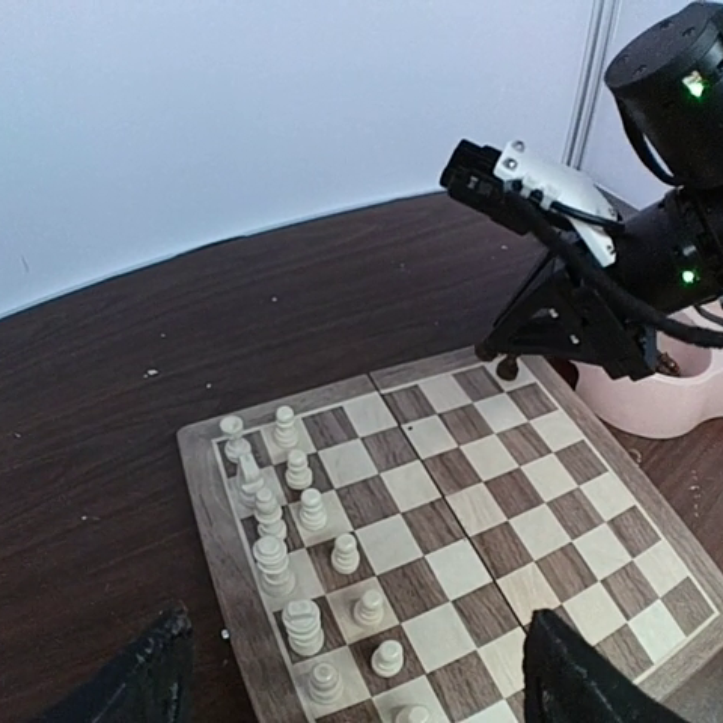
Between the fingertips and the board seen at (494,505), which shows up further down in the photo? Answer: the fingertips
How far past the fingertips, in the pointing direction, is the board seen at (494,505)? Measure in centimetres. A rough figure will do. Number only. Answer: 17
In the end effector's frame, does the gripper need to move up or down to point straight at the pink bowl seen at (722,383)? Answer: down
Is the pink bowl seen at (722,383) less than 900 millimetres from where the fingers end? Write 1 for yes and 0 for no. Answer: 1
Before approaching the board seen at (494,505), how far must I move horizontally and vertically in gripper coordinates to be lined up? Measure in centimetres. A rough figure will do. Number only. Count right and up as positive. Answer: (8, -11)
